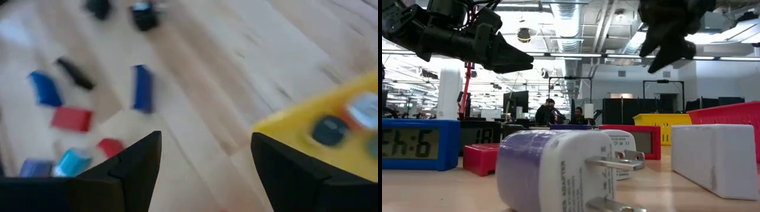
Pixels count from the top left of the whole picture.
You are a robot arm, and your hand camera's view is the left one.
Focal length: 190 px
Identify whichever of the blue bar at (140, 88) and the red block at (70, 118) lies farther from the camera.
The red block.
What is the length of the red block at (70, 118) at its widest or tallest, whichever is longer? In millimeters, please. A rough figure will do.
62 millimeters.
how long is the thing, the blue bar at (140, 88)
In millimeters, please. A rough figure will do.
65 millimeters.
